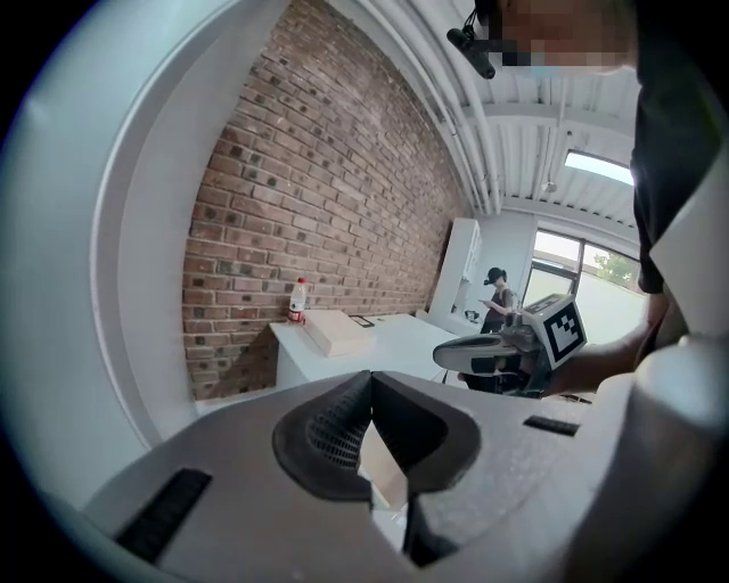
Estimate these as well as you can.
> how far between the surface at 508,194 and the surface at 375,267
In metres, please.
It's about 3.098 m.
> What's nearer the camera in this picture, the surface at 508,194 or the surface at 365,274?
I'd say the surface at 365,274.
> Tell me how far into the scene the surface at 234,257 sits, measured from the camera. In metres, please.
0.544 m from the camera.
